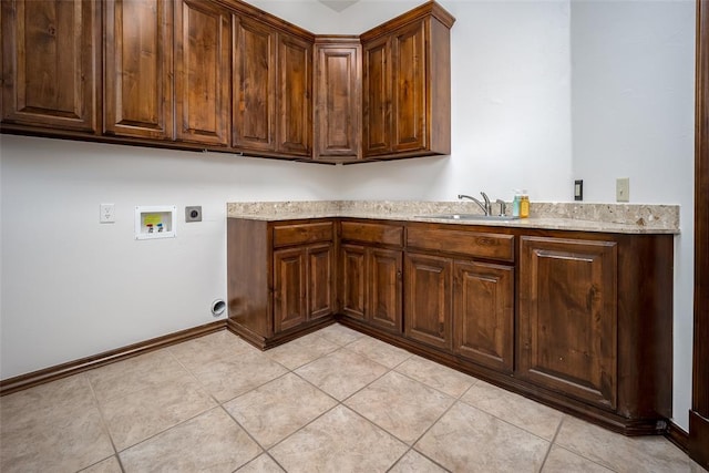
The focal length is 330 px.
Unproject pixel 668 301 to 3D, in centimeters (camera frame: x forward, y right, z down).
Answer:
(142, 135, 28)

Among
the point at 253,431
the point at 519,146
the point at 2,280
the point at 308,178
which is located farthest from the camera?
the point at 308,178

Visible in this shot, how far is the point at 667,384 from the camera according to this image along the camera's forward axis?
1417mm

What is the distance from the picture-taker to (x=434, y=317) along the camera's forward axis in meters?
2.08

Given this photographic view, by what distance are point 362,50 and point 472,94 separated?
1.00 metres

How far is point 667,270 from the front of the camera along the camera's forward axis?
141cm

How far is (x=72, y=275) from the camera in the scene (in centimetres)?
195

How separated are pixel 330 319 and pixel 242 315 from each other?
70cm

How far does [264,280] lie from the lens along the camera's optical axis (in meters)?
2.27

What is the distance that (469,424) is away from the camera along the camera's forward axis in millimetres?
1504

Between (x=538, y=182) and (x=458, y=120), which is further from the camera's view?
(x=458, y=120)

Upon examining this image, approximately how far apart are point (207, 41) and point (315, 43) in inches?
37.3

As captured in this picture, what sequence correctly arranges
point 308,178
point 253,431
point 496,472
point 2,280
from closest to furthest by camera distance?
point 496,472
point 253,431
point 2,280
point 308,178

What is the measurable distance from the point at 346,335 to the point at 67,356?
1733mm

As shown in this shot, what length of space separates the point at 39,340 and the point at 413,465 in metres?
2.10

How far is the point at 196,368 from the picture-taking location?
2.02m

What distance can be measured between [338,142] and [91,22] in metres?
1.69

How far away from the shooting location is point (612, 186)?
178 centimetres

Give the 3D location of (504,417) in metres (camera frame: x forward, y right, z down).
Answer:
(1.56, 0.71, 0.85)

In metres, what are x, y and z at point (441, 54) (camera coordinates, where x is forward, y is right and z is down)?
(2.45, 0.64, -1.35)

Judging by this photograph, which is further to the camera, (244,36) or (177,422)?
(244,36)

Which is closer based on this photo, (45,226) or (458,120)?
(45,226)

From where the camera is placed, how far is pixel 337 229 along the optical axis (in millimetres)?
2666
